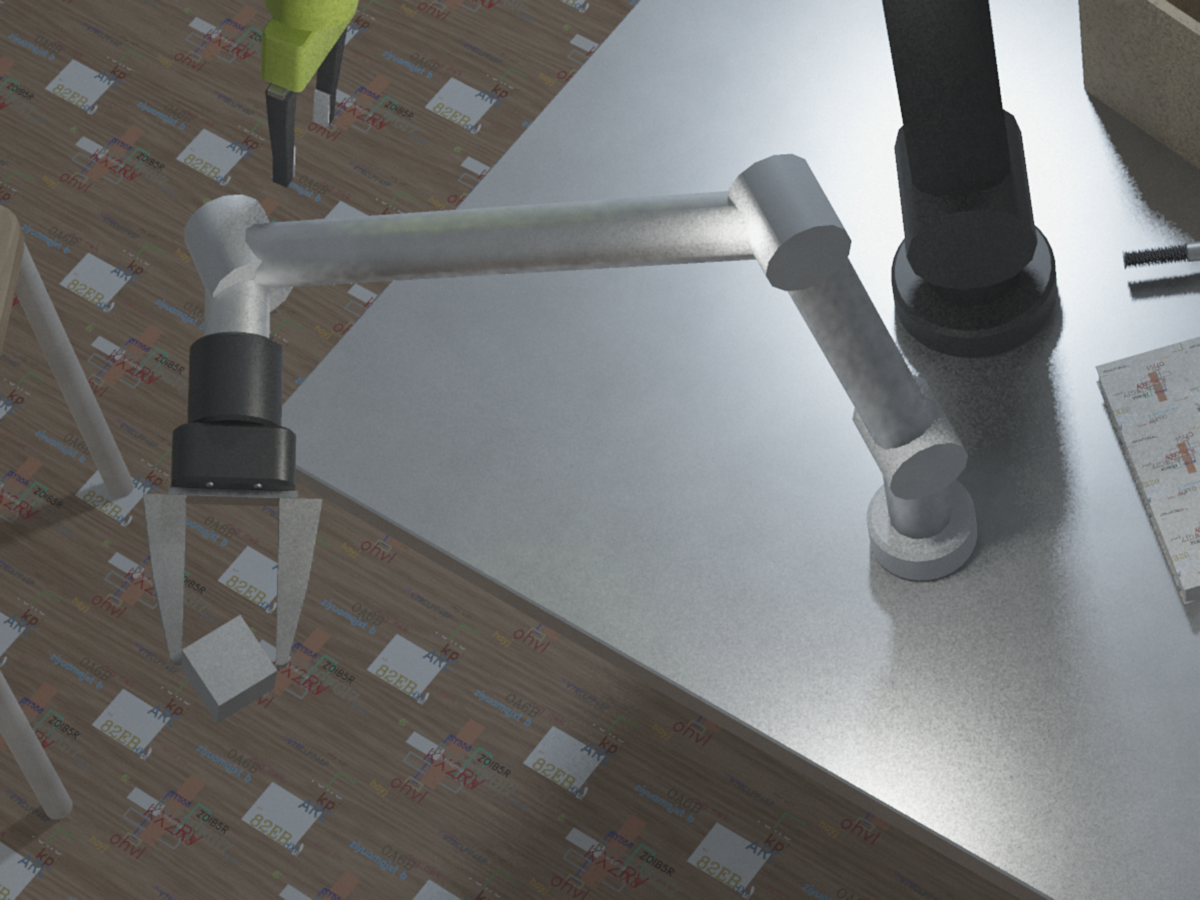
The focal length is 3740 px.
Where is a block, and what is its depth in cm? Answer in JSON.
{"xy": [228, 669], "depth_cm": 260.9}
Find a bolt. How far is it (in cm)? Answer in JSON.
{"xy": [1162, 255], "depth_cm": 294.1}
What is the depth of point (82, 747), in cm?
376.3
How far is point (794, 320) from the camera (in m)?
2.987
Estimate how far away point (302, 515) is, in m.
2.669
